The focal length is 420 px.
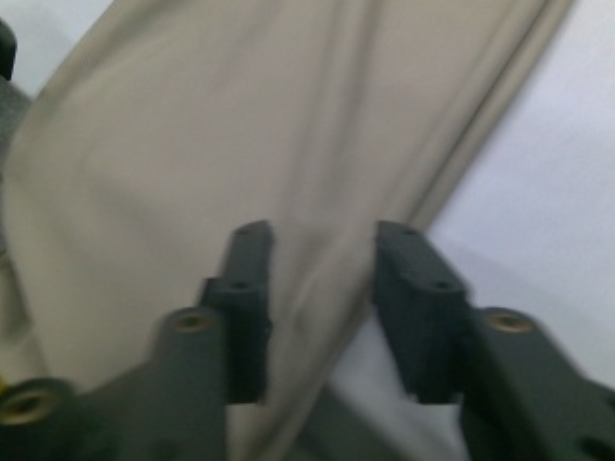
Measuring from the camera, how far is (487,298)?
116 millimetres

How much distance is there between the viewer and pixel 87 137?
16.2 centimetres

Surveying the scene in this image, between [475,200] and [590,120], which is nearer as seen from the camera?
[475,200]

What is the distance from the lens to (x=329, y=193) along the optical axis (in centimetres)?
11.9

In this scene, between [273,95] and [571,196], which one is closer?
[571,196]

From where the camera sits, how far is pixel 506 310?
7.1cm

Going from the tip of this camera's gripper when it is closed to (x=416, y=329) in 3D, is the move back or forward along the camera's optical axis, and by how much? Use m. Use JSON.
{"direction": "back", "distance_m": 0.037}

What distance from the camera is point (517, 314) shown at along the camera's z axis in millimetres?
70

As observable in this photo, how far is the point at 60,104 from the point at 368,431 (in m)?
0.17

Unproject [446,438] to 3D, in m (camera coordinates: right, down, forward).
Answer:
(0.030, 0.045, 0.092)

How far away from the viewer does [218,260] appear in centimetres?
11.7

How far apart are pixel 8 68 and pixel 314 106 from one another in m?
0.14

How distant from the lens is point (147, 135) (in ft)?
0.52

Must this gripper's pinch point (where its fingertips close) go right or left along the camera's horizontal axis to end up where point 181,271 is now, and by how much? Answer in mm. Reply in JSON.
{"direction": "left", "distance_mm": 39}

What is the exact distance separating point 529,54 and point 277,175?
3.39 inches

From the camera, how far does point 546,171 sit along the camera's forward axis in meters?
0.13

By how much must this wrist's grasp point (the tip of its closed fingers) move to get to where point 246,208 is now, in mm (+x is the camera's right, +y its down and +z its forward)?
(-21, -13, 14)

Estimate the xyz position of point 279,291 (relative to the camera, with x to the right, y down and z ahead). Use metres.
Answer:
(-0.007, 0.015, 0.104)

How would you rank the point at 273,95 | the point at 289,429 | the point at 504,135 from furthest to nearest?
1. the point at 273,95
2. the point at 504,135
3. the point at 289,429

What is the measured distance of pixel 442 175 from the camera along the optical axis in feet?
0.37

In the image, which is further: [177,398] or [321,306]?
[321,306]

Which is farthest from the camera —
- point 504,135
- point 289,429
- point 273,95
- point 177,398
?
point 273,95

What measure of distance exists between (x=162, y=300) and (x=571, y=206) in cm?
11.9

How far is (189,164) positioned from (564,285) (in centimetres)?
11.8

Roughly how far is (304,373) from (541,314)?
0.204ft

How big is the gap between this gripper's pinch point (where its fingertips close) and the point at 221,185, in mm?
43

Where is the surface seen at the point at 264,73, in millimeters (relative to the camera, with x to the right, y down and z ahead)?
(-17, -61, 162)
